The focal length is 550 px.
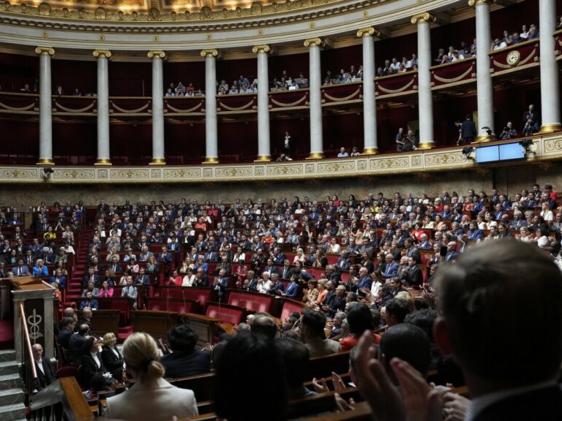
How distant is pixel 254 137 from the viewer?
93.4ft

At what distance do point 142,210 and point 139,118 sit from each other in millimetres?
6749

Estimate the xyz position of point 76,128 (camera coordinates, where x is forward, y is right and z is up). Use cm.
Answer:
(2821, -1053, 424)

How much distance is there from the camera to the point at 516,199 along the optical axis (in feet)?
49.0

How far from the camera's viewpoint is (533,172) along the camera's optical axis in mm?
17968

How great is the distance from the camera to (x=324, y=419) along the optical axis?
80.8 inches

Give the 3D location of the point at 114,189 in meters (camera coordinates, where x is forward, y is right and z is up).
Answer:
(25.18, -7.65, 0.96)

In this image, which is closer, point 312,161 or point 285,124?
point 312,161

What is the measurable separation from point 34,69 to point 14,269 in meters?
15.8

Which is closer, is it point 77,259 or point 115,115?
point 77,259

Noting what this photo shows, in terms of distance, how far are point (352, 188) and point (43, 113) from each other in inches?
566

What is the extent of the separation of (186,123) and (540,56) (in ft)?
56.8

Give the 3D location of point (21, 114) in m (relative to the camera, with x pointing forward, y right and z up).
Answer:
(25.07, -11.86, 4.40)

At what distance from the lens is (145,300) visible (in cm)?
1477

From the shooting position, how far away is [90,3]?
25523mm

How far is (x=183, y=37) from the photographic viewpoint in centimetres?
2600

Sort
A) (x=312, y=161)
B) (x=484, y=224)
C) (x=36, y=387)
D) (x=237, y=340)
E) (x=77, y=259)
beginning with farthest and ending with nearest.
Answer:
(x=312, y=161)
(x=77, y=259)
(x=484, y=224)
(x=36, y=387)
(x=237, y=340)

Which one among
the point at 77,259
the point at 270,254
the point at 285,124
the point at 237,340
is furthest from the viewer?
the point at 285,124

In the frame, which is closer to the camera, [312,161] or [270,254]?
[270,254]

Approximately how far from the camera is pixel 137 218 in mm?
20646

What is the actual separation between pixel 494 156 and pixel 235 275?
9380 millimetres

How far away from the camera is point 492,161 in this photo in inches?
702

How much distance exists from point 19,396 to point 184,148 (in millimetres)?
21171
